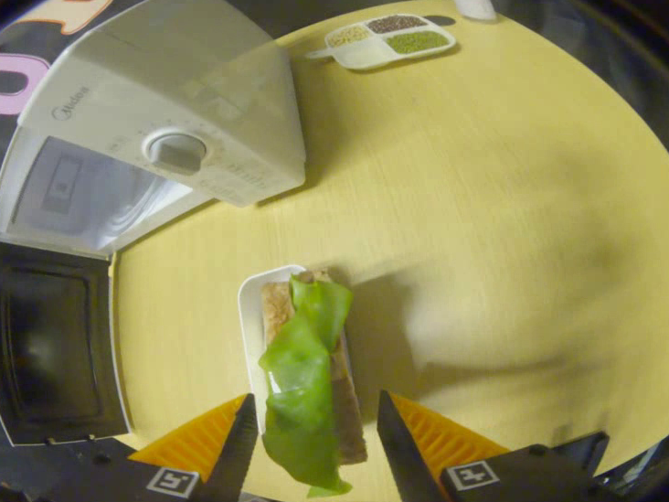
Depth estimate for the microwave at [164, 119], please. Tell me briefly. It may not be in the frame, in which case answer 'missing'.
It's roughly 143 millimeters from the lens.

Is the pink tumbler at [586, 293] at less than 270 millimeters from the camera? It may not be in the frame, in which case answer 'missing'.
missing

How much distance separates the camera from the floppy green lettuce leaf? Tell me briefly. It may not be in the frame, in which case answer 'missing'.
113 millimeters.

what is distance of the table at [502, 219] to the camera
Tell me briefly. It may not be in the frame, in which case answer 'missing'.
Its depth is about 197 millimeters.

